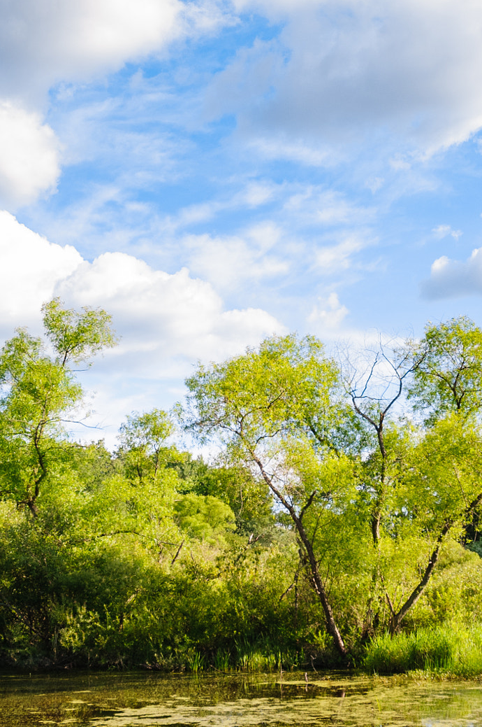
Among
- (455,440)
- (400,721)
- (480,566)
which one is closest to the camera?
(400,721)

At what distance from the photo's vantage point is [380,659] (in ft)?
44.1

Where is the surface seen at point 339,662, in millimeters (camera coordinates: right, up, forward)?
(1765, -5388, 14242)

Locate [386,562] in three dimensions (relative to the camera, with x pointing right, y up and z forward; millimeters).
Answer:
(2482, -3408, 13637)

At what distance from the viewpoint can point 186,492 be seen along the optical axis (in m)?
42.8

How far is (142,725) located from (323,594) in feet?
17.4

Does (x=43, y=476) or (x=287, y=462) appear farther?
(x=43, y=476)

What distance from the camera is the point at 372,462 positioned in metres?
14.3

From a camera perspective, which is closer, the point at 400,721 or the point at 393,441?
the point at 400,721

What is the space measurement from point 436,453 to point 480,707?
477cm

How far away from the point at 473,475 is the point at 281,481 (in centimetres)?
324

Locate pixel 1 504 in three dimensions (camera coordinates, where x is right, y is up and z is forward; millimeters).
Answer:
(-5355, -3203, 18344)

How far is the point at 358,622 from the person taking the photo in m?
14.3

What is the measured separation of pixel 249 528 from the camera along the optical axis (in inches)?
1165

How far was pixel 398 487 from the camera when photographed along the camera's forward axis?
1363cm

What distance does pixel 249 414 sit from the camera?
46.7 feet

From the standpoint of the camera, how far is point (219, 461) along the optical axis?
1455cm

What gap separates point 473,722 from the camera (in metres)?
8.77

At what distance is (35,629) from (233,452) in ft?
19.2

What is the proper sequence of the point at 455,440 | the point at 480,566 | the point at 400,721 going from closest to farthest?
the point at 400,721
the point at 455,440
the point at 480,566

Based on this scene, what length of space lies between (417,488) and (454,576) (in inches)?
97.0

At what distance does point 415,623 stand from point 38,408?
955 cm

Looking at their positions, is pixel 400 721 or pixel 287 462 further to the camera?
pixel 287 462
